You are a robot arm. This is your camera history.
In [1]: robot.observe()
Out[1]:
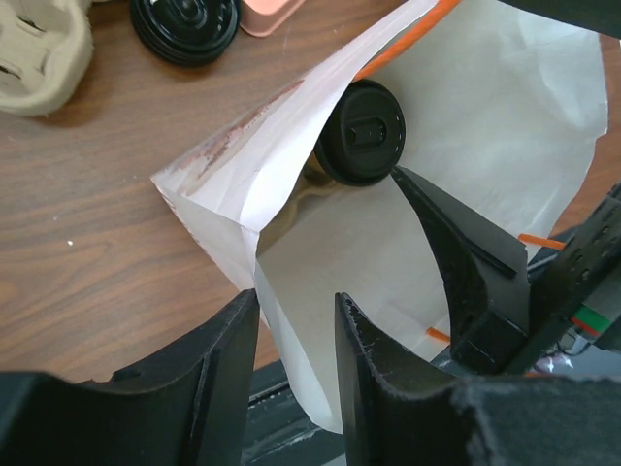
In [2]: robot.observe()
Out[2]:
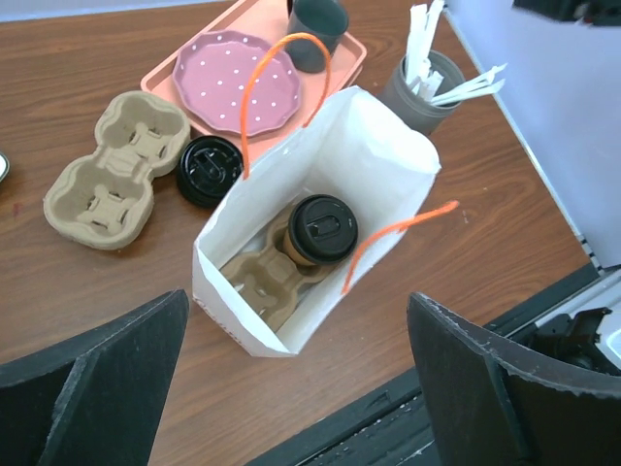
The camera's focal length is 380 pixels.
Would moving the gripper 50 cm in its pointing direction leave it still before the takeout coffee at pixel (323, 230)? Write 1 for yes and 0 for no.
0
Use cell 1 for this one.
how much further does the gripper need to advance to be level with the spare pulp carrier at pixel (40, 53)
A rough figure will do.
about 24 cm
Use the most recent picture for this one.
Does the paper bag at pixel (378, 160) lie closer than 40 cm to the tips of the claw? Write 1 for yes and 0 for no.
1
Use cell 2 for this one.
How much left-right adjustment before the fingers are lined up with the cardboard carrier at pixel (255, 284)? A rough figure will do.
left: 8 cm
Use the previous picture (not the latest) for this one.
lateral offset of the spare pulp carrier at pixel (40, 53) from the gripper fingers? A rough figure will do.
left: 22 cm
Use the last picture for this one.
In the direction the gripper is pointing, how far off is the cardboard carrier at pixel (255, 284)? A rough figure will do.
about 22 cm
